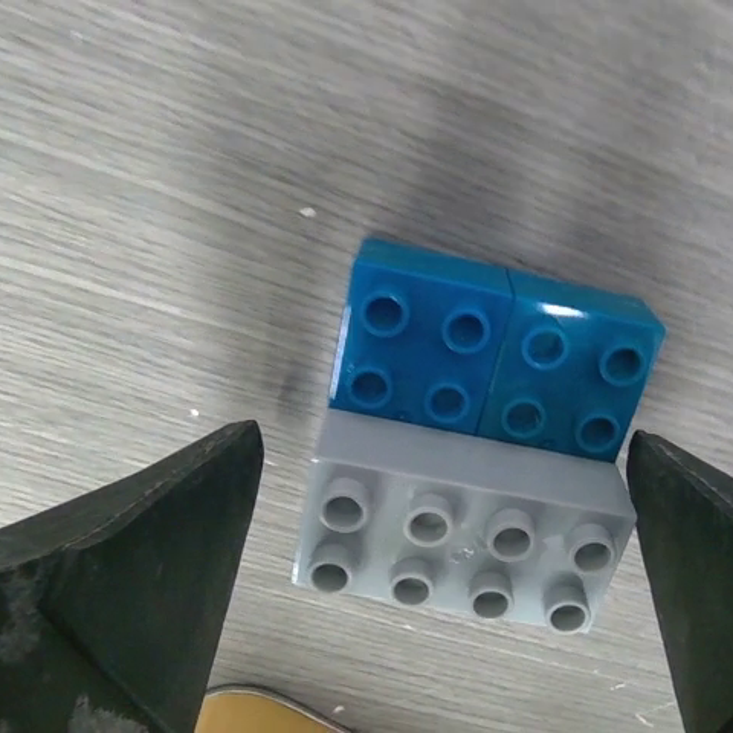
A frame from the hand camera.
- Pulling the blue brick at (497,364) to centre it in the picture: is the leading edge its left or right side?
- Left
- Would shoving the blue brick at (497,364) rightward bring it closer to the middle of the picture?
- No
